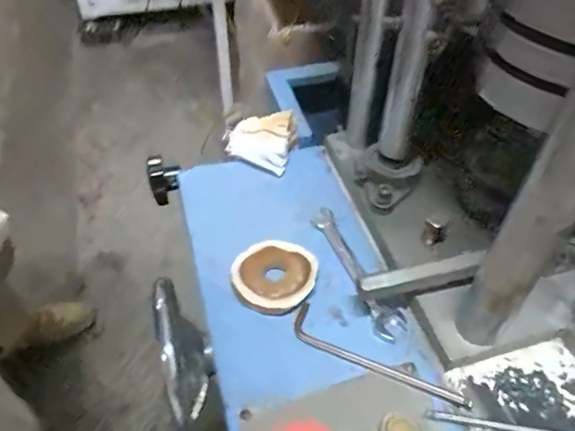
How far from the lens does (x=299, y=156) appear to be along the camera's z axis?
1.771 feet

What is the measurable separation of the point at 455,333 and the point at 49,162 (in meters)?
1.846

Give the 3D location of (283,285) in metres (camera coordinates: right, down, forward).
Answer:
(-0.003, 0.059, 0.408)

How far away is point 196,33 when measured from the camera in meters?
2.254

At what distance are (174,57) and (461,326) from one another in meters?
2.143

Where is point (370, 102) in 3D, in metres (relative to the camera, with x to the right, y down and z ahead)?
(0.080, -0.109, 0.467)

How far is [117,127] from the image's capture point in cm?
201.4

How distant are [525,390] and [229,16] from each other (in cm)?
128.6

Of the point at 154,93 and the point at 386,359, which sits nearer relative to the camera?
the point at 386,359

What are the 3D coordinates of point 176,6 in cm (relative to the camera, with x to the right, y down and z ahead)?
(-52.4, -99.0, 228.5)

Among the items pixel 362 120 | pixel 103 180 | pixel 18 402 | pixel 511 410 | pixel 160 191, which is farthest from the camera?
pixel 103 180

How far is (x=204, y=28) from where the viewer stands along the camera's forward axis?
2.261 m

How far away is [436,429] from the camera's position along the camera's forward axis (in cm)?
33.9

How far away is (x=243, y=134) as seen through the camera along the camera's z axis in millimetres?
520

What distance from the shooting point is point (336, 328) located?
39.2cm

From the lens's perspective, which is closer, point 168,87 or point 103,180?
point 103,180

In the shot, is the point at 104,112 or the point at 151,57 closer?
the point at 104,112

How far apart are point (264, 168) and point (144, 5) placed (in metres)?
2.098

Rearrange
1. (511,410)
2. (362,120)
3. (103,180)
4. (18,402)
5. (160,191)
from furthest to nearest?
(103,180)
(18,402)
(160,191)
(362,120)
(511,410)

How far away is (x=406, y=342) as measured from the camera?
0.384 meters

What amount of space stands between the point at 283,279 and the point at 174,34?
2.131m

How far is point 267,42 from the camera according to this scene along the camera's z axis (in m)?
1.336

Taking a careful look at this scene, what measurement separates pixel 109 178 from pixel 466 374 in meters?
1.783
